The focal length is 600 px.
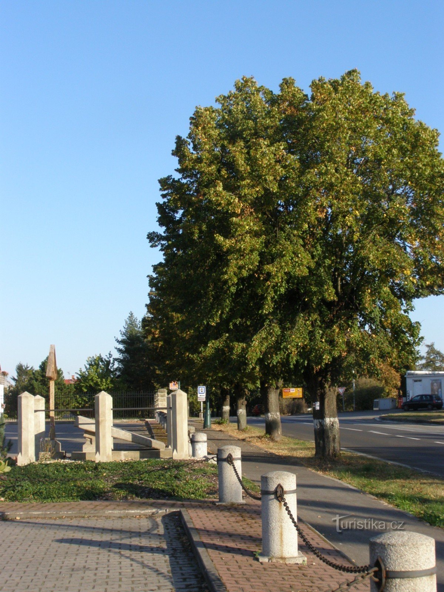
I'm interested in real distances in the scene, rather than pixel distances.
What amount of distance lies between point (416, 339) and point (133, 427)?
86.6ft

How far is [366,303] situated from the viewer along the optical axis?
1366 centimetres

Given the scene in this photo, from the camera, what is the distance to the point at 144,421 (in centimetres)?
3738

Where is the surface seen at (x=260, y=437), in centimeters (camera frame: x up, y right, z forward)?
(-559, 153, 2392)

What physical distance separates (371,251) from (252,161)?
136 inches

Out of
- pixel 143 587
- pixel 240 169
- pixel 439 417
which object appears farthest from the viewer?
pixel 439 417

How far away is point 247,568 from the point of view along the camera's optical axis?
586 centimetres

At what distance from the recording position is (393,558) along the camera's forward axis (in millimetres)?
3605

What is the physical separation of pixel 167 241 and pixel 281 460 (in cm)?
731

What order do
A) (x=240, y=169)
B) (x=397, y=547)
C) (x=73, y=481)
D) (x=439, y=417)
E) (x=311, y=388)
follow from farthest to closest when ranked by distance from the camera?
(x=439, y=417)
(x=311, y=388)
(x=240, y=169)
(x=73, y=481)
(x=397, y=547)

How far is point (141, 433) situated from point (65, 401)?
41.3 feet

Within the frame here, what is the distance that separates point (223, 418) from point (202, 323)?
80.2ft

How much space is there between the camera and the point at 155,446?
16.0 metres

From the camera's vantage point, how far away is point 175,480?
11336 mm

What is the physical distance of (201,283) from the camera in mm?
15422

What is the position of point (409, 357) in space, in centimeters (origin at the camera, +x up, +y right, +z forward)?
(-148, 452, 1455)

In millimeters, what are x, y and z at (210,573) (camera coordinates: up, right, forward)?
(-2605, -109, 5676)

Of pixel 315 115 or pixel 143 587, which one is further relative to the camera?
pixel 315 115

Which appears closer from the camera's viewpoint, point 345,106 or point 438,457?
point 345,106

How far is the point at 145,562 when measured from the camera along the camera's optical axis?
6.63 metres

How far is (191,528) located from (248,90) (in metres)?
13.6

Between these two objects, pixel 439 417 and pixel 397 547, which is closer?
pixel 397 547

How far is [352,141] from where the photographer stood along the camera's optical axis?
564 inches
